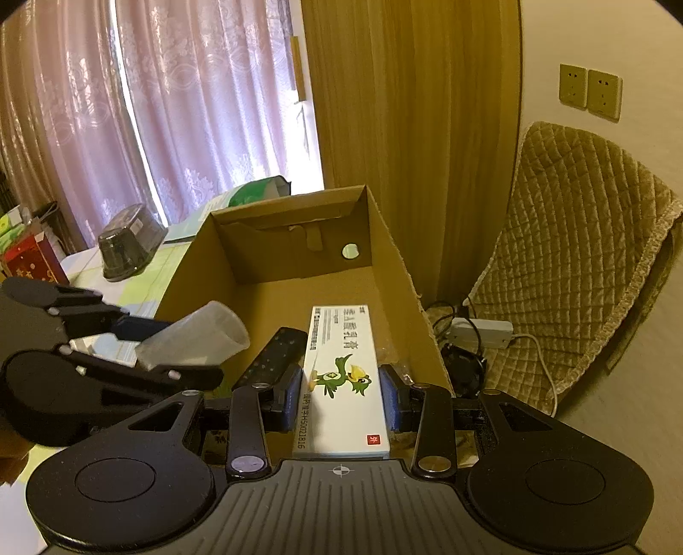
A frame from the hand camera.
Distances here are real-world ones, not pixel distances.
Measure how far the point at (354,211) and the point at (394,181) are from each other.
Answer: Roughly 35 cm.
Which object, the point at (547,430) or the point at (394,181), has more distance to the camera?
Answer: The point at (394,181) is more distant.
Estimate the real-world distance between the point at (430,414) and the point at (225,245).
Answer: Around 40 cm, point to point.
Between the point at (544,285) and the point at (225,245), which is nearer the lens?
Answer: Should be the point at (225,245).
Which object lies further away from the lens, the point at (354,211) or the point at (86,397)?
Answer: The point at (354,211) lies farther out.
Range to the point at (430,414)?
Answer: 8 cm.
The point at (544,285) from the point at (547,430), distance?
Answer: Best guess: 62 cm.
